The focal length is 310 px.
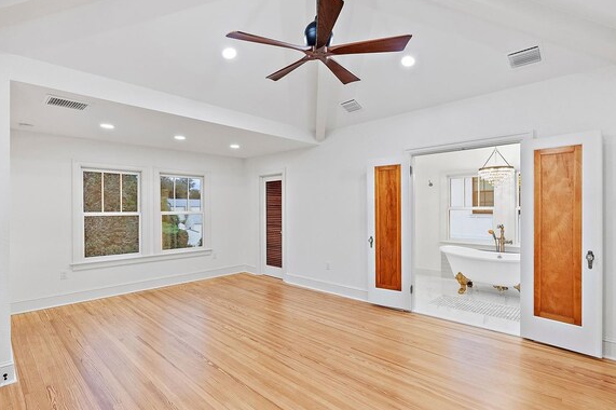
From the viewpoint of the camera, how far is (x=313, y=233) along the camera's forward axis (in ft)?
18.6

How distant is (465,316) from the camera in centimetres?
398

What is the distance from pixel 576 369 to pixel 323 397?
2.29 meters

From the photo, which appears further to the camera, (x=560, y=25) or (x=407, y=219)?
(x=407, y=219)

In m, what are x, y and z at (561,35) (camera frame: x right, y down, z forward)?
(2.05, -1.37, 2.45)

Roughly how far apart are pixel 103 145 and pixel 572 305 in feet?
22.1

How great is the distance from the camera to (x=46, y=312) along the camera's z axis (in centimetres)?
441

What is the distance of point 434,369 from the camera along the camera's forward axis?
106 inches

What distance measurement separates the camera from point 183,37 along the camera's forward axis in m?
3.09

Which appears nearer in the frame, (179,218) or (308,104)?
(308,104)

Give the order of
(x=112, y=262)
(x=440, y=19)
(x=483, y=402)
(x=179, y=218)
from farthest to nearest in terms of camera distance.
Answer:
(x=179, y=218) > (x=112, y=262) > (x=440, y=19) > (x=483, y=402)

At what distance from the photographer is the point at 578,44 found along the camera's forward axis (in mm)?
2523

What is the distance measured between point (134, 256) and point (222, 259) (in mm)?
1763

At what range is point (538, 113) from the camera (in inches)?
129

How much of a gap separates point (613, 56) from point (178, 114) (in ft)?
14.3

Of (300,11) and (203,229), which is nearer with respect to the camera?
(300,11)

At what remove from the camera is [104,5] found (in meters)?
2.63

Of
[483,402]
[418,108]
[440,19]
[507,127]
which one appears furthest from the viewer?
[418,108]

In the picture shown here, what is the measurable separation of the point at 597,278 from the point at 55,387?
15.9ft

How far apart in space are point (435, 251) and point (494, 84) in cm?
385

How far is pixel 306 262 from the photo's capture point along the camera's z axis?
574 cm

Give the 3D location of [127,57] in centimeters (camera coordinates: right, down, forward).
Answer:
(-179, -146, 312)

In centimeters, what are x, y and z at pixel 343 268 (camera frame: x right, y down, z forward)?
(60, 106, 514)
